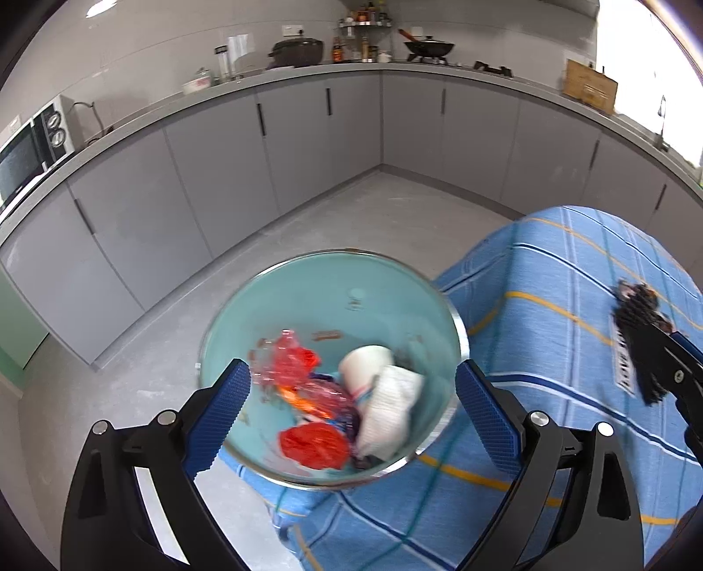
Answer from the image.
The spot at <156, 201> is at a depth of 75 cm.
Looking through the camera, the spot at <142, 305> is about 88 cm away.
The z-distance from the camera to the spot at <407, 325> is 29 cm.
